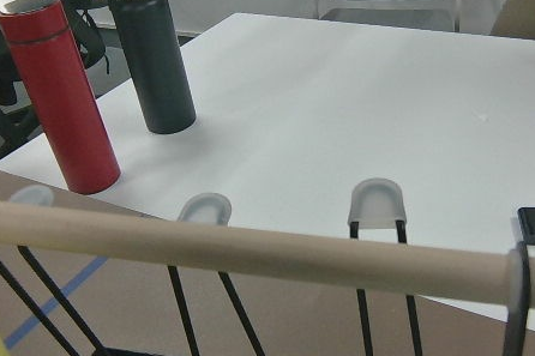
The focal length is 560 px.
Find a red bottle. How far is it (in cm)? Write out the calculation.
Position in the image: (34, 23)
Edge pixels: (34, 105), (88, 83)
Apparent span = √((88 - 34)² + (105 - 83)²) = 58 px
True span ≈ 6.1 cm
Distance = focal length · true span / apparent span = 560 · 6.1 / 58 = 58.9 cm
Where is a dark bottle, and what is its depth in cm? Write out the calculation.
Position in the image: (140, 8)
Edge pixels: (124, 52), (175, 37)
Apparent span = √((175 - 124)² + (52 - 37)²) = 53 px
True span ≈ 6.7 cm
Distance = focal length · true span / apparent span = 560 · 6.7 / 53 = 70.8 cm
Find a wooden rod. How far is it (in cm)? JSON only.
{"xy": [479, 277], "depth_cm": 14.5}
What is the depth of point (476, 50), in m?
0.92
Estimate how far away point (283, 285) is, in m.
0.39
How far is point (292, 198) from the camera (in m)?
0.63
